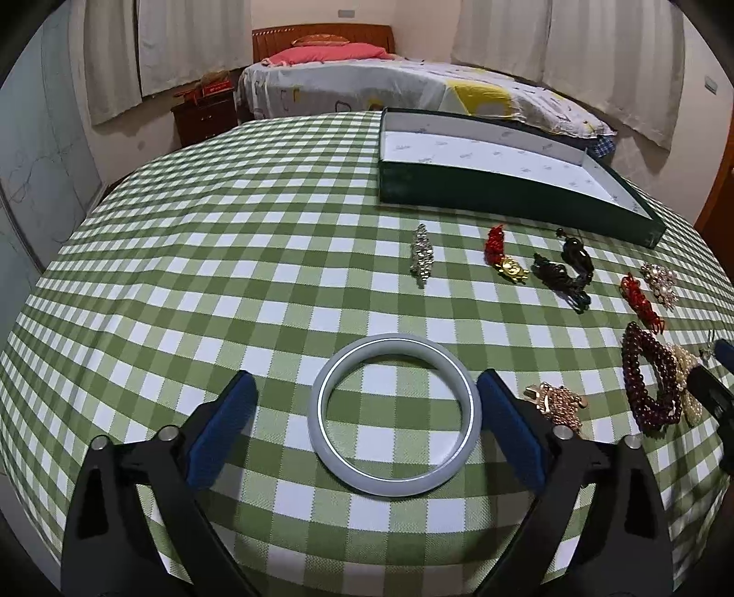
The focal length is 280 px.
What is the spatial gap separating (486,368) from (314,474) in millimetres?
88

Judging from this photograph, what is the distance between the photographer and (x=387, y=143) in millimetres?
302

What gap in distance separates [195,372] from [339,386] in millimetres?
73

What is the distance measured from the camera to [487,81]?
2.264 ft

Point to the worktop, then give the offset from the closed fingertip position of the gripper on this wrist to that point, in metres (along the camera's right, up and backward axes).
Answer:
[230, 276], offset (-0.084, 0.047, -0.029)

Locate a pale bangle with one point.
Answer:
(393,414)

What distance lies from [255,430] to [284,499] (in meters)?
0.03

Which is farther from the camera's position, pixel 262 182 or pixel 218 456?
pixel 262 182

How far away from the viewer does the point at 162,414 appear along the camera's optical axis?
0.329 ft

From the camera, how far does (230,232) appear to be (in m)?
0.19

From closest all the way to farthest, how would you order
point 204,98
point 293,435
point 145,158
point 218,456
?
point 218,456 < point 293,435 < point 204,98 < point 145,158

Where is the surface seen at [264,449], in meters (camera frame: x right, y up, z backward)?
(-0.042, -0.061, -0.097)

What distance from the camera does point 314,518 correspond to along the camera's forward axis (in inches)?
3.12

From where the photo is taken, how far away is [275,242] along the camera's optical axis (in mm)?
180

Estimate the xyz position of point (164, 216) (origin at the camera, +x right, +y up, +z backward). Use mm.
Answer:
(-196, 77, -213)

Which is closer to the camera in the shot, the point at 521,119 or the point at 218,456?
the point at 218,456

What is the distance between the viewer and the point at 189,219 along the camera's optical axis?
8.09 inches

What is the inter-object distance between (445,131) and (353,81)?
0.52 m

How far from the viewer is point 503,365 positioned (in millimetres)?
122
